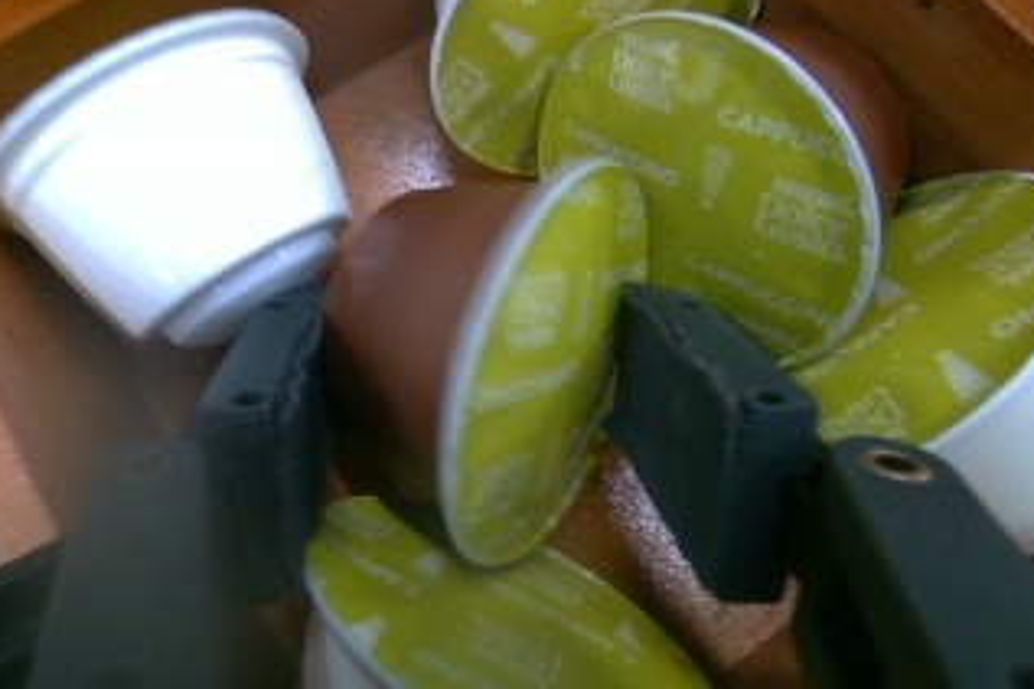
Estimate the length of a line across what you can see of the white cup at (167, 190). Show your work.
Actual size ≈ 4.1 cm
Endpoints: (56, 266), (305, 97)
Size in pixels = √((305 - 56)² + (266 - 97)²) = 301 px
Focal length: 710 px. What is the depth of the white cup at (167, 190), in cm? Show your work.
Depth = focal length · actual size / size in pixels = 710 · 4.1 / 301 = 9.7 cm
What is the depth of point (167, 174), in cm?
9.0
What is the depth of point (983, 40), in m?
0.09
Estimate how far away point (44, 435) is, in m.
0.08
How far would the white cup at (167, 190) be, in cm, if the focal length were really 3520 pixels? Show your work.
Depth = focal length · actual size / size in pixels = 3520 · 4.1 / 301 = 47.9 cm
